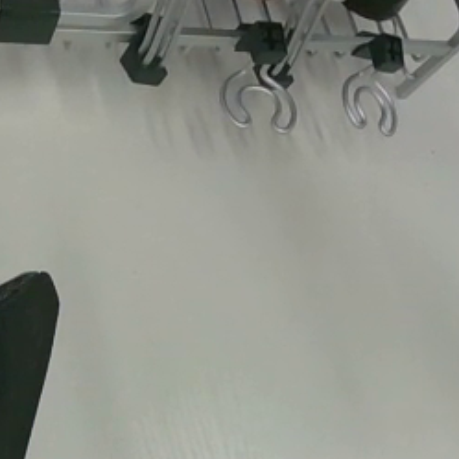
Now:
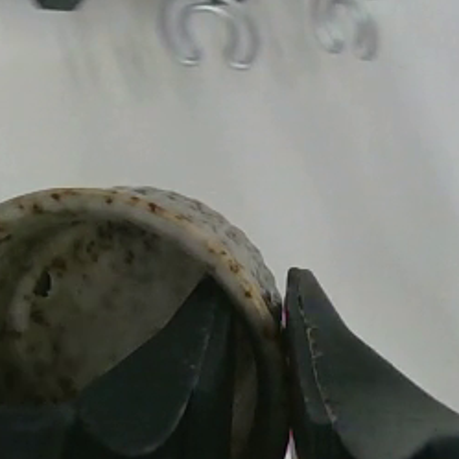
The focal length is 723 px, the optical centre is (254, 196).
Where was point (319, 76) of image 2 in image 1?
[354, 155]
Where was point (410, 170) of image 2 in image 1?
[433, 235]
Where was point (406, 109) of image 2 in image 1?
[430, 186]
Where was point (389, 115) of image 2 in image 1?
[415, 189]
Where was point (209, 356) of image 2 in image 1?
on the gripper
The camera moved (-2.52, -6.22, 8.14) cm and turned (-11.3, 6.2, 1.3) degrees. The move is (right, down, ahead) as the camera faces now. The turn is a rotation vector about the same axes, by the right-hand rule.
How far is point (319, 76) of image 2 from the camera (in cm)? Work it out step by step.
Same point in image 1: (354, 155)
Lens distortion: small
Without the rotation = (354, 155) rotated by (11.3, -6.2, -1.3) degrees = (274, 8)
Parallax in y = 8 − 76 = -68 px
Pixels from centre = 8 − 196 = -188 px
Depth = (focal length × move down − pixels from centre × move ahead) ÷ parallax = (723 × (-6.22) − (-188) × 8.14) ÷ (-68) = (-4497.06 − (-1530.32)) ÷ (-68) = -2966.74 ÷ (-68) = 43.6 cm
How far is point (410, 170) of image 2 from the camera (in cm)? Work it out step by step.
Same point in image 1: (433, 235)
Lens distortion: small
Without the rotation = (433, 235) rotated by (11.3, -6.2, -1.3) degrees = (352, 89)
Parallax in y = 89 − 170 = -81 px
Pixels from centre = 89 − 196 = -107 px
Depth = (focal length × move down − pixels from centre × move ahead) ÷ parallax = (723 × (-6.22) − (-107) × 8.14) ÷ (-81) = (-4497.06 − (-870.98)) ÷ (-81) = -3626.08 ÷ (-81) = 44.8 cm
